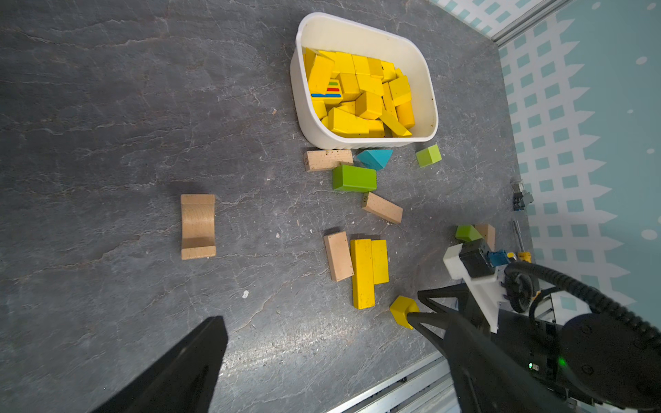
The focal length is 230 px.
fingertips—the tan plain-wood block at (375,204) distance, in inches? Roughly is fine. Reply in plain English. From the end effector fingertips to the tan plain-wood block at (375,204) it is 11 in.
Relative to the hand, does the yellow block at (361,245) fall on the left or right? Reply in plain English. The side of the gripper that the yellow block at (361,245) is on is the right.
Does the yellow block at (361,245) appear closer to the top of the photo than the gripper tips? Yep.
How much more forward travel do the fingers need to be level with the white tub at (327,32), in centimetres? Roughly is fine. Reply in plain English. The forward offset of the white tub at (327,32) from the gripper's fingertips along the gripper's pointing direction is 32 cm.
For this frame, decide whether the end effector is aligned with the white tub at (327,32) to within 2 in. Nope
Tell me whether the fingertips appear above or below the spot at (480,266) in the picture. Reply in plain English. In the picture, the fingertips are below the spot at (480,266).
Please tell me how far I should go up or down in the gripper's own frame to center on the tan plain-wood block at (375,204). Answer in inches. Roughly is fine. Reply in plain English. The gripper's vertical error to the tan plain-wood block at (375,204), expressed in its own frame, is 3 in down.
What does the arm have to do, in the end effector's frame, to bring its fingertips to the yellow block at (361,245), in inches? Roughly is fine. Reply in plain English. Using the gripper's own axes, the move from the fingertips to the yellow block at (361,245) is 2 in right, 5 in down and 8 in forward.
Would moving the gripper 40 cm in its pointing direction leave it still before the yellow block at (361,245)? Nope
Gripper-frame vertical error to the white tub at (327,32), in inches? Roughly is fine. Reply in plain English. The gripper's vertical error to the white tub at (327,32), expressed in its own frame, is 5 in up.
